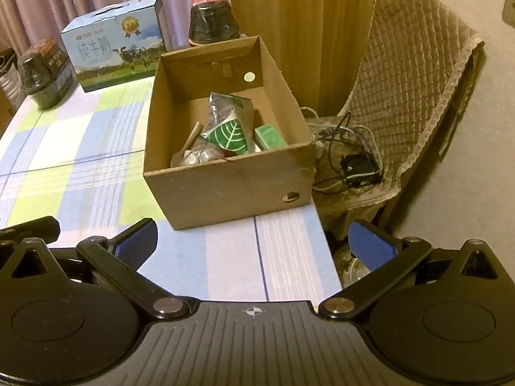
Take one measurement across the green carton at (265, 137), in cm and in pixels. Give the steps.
True size ~ 4.1 cm
Edge pixels: (255, 139), (280, 135)
Apparent size = sqrt((280 - 255)**2 + (139 - 135)**2) = 25 px
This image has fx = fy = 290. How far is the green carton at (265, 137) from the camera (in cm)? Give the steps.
Depth = focal length * true size / apparent size = 290 * 4.1 / 25 = 47.6 cm
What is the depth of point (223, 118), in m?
0.47
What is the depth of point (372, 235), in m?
0.10
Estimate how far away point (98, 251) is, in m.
0.08
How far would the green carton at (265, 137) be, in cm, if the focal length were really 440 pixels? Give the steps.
Depth = focal length * true size / apparent size = 440 * 4.1 / 25 = 72.2 cm
